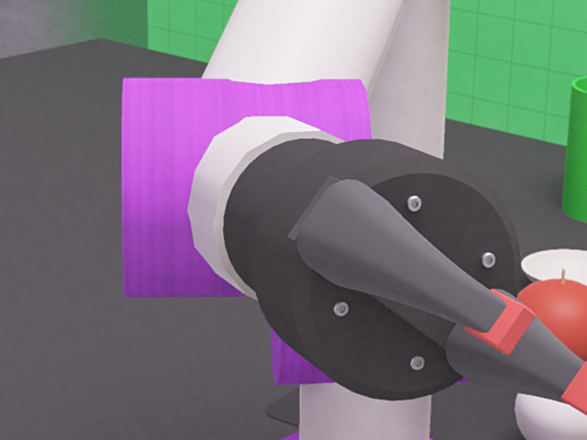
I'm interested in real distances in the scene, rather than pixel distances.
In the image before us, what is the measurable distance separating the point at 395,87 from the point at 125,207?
20.7 centimetres

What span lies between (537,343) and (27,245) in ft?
2.93

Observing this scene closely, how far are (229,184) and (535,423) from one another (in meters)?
0.42

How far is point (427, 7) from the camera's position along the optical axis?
818 mm

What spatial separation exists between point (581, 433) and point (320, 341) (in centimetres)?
48.2

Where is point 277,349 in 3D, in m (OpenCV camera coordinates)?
(-0.008, 0.067, 0.870)

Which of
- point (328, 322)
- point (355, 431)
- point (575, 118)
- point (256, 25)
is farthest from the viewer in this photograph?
point (575, 118)

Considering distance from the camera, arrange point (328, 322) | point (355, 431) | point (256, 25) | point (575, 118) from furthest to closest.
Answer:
point (575, 118)
point (355, 431)
point (256, 25)
point (328, 322)

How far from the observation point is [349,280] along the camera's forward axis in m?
0.51

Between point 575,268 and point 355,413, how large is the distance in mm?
475

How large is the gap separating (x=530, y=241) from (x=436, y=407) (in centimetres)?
34.4

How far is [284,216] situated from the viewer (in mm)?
555

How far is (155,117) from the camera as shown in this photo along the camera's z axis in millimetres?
670

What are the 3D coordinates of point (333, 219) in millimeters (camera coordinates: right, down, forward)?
(12, 0, 516)

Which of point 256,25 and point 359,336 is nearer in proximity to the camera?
point 359,336

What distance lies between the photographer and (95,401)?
107.9 centimetres

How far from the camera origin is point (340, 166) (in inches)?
21.74

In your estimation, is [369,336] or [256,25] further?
[256,25]

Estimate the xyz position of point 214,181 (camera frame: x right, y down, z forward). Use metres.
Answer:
(-0.030, -0.015, 0.640)

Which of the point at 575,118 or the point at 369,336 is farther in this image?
the point at 575,118

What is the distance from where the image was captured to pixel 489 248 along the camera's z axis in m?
0.56

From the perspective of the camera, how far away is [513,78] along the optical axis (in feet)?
5.89

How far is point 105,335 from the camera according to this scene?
3.873ft
